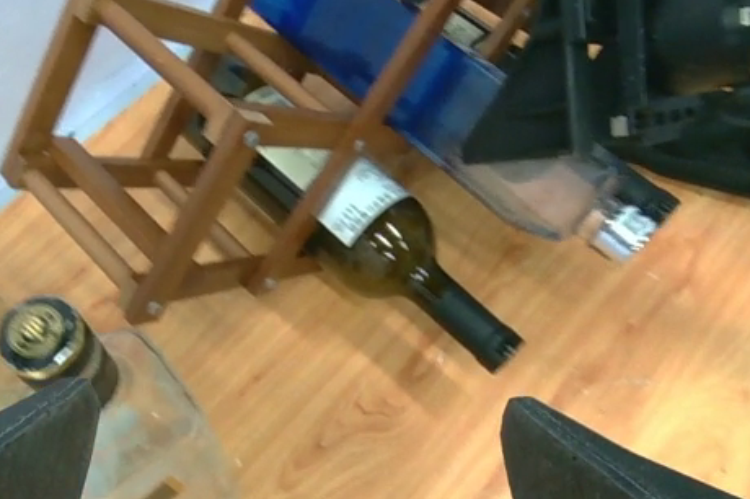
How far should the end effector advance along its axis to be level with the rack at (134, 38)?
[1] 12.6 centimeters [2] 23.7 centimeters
[2]
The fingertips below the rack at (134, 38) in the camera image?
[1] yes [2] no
[1]
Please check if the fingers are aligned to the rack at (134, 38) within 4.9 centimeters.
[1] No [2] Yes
[1]
